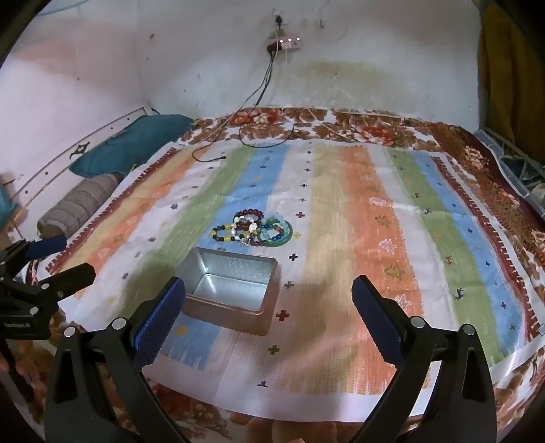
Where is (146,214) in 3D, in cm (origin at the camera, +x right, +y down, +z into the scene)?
(-35.4, -2.2, 51.5)

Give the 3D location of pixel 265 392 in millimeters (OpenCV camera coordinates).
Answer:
(-7, 204, 192)

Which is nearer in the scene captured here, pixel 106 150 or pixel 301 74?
pixel 106 150

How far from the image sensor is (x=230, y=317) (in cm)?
25.0

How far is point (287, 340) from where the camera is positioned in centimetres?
25.3

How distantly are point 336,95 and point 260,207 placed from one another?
2.629ft

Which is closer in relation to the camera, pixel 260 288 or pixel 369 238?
pixel 260 288

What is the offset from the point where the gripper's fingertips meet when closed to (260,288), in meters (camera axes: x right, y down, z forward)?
(-0.020, 0.068, 0.194)

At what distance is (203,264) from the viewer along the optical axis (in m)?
0.343

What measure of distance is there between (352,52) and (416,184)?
731 mm

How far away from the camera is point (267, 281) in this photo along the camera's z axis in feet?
1.053

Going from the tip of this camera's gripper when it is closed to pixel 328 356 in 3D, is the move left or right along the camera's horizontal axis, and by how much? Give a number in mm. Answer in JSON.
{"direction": "right", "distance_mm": 73}

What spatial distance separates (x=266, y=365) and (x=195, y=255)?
0.203 meters

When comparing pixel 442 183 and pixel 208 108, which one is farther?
pixel 208 108

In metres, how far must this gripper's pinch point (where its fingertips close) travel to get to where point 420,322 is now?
0.090

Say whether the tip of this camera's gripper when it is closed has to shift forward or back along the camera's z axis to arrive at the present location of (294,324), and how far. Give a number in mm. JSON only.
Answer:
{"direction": "forward", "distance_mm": 144}

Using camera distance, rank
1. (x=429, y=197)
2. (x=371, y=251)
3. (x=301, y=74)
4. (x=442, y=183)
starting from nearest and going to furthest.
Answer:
(x=371, y=251) < (x=429, y=197) < (x=442, y=183) < (x=301, y=74)

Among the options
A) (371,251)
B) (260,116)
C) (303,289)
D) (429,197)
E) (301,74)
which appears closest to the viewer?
(303,289)

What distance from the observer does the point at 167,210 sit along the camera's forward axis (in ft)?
1.692

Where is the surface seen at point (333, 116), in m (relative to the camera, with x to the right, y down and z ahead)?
(0.294, -0.512, 0.884)

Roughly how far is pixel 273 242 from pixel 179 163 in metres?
0.590

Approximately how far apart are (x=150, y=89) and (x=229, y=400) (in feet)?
5.249

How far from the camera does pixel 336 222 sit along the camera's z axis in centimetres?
42.9

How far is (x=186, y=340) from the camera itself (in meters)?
0.253

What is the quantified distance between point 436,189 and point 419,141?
1.186 ft

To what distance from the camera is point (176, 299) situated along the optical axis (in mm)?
95

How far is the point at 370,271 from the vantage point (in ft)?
1.084
